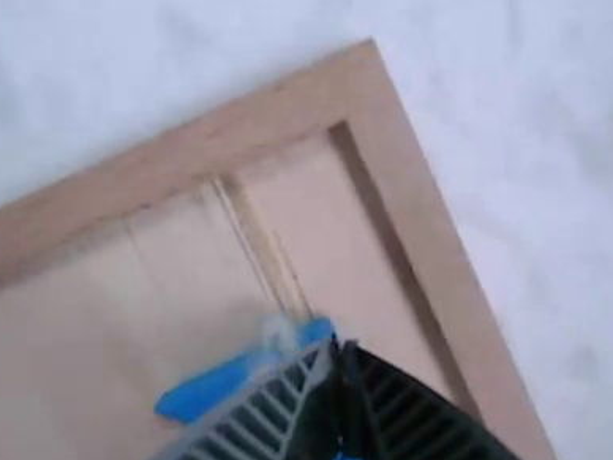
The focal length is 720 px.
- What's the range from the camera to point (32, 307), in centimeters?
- Around 12.3 centimeters.
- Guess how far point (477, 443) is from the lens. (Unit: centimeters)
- 9.8 centimeters.
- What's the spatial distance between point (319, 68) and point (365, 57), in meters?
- Straight line: 0.007 meters.
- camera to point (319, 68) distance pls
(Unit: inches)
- I'd say 4.1 inches.
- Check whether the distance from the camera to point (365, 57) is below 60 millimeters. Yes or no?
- no
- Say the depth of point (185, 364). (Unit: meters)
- 0.123 meters from the camera.
